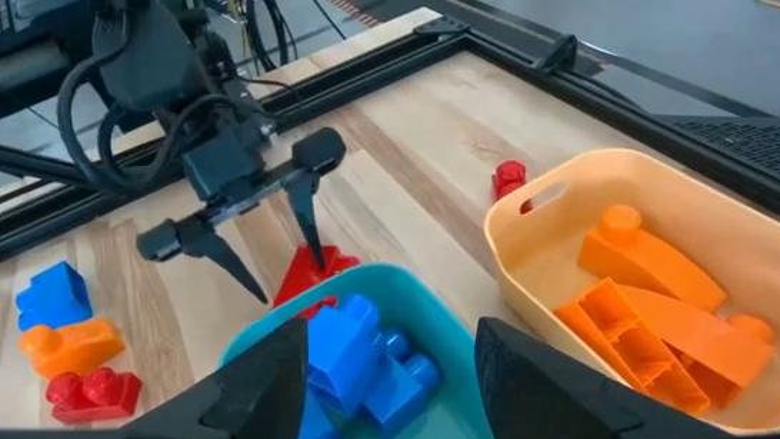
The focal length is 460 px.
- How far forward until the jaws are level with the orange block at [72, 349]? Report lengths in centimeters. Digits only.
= 24
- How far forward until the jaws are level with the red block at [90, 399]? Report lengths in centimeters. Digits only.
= 21
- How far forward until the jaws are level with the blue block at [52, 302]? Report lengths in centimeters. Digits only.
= 30
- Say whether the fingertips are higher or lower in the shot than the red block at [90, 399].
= higher
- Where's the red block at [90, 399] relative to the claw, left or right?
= left
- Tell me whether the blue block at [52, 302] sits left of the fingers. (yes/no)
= yes
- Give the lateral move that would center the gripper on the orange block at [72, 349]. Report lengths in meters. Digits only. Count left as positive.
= 0.25
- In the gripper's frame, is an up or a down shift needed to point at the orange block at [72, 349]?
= down
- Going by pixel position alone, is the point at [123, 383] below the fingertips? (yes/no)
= yes
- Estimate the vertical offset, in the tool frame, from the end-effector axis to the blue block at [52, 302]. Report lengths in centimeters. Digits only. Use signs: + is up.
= -14
